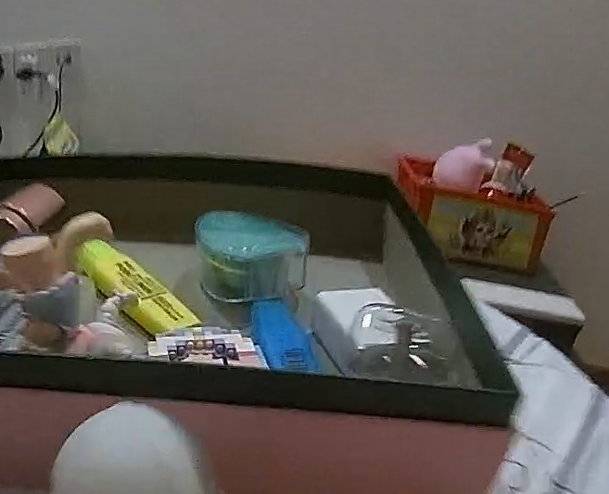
**Question:** At what distance from the camera does the spot at pixel (93, 31) appear? Roughly is fine. Reply in plain English.
**Answer:** Depth: 119 cm.

**Question:** Work out how far the spot at pixel (222, 83) is from the spot at pixel (220, 170). Roughly is fine. Reply in plain English.
**Answer:** About 96 cm, straight-line.

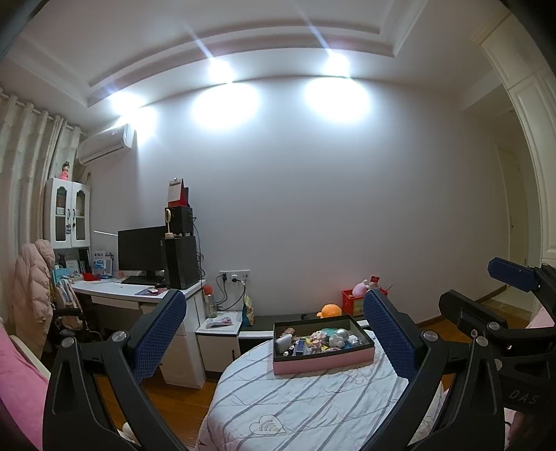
**Question:** At what distance from the camera does the spot at pixel (323, 246) appear? Roughly is fine. Reply in plain English.
**Answer:** Depth: 166 cm.

**Question:** Work out how far the spot at pixel (323, 246) is from the spot at pixel (163, 335). Roughly is fine. Reply in plain English.
**Answer:** About 164 cm, straight-line.

